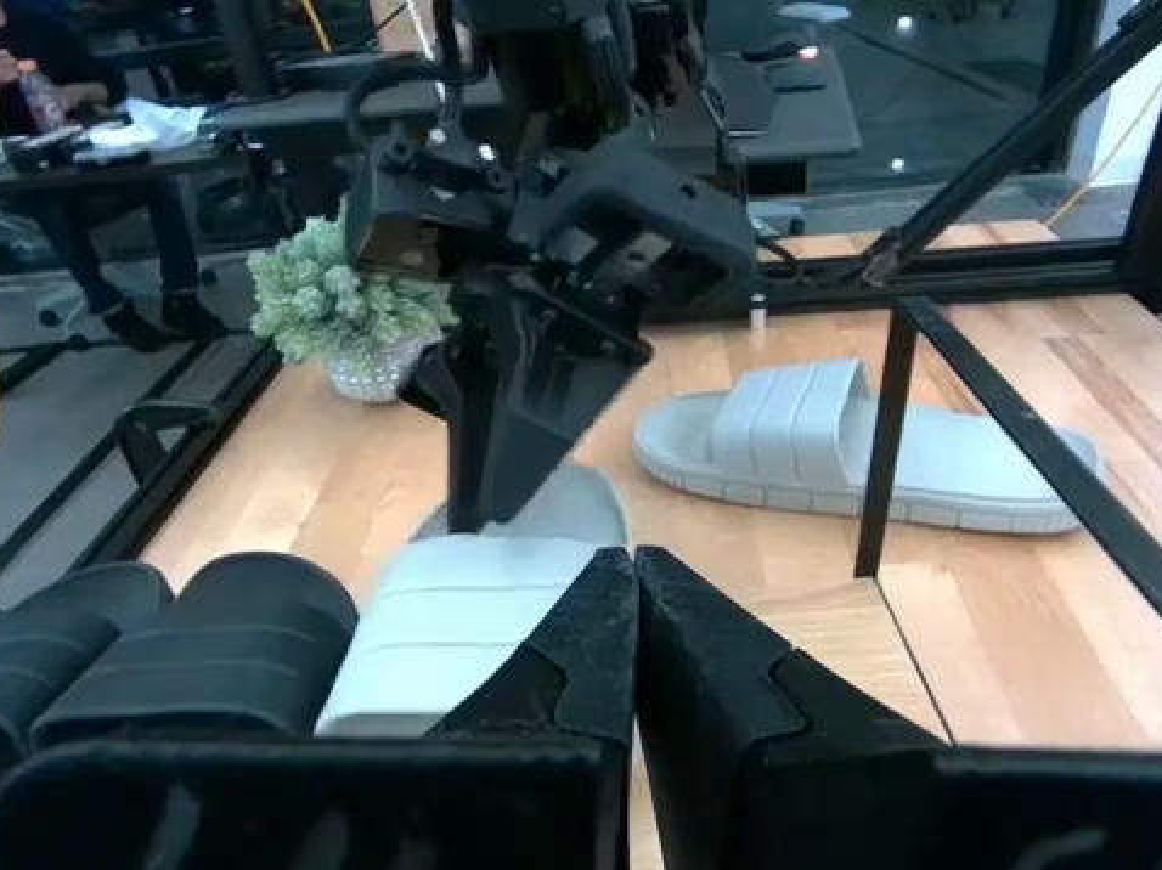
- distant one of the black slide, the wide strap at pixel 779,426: wide strap
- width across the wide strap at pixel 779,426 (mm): 73
